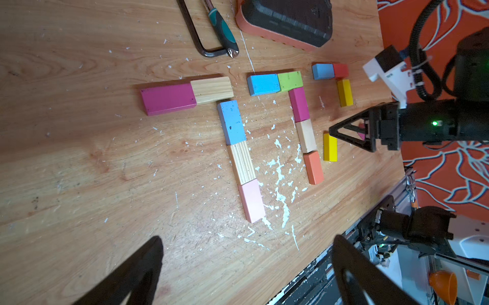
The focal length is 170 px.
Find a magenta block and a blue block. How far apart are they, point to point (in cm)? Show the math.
Magenta block: pixel (168, 98), depth ≈ 21.4 cm
Blue block: pixel (228, 109), depth ≈ 25.5 cm
Offset across the image ≈ 7.0 cm
Depth offset = 25.5 - 21.4 = 4.1 cm
Straight-line distance = sqrt(offset across the image^2 + depth offset^2) = sqrt(7.0^2 + 4.1^2) = 8.1 cm
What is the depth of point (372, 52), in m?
0.517
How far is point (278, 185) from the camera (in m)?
0.313
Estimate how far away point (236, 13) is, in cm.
28.5
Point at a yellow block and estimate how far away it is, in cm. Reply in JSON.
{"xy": [343, 84], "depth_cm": 41.3}
